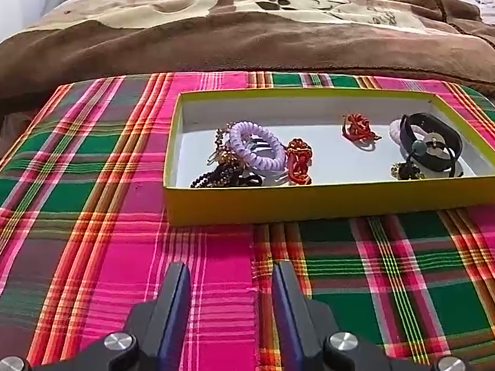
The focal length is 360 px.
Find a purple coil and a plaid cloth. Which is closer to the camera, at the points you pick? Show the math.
Purple coil: at (243, 130), depth ≈ 29.2 cm
Plaid cloth: at (66, 239), depth ≈ 23.3 cm
Comparison: 23.3 < 29.2
Closer to the camera: plaid cloth
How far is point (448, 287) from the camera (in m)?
0.197
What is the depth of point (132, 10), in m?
0.876
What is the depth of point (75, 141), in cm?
33.8
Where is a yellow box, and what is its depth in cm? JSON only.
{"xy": [370, 191], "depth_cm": 23.3}
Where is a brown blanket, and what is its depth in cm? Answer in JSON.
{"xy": [370, 26], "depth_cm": 92.6}
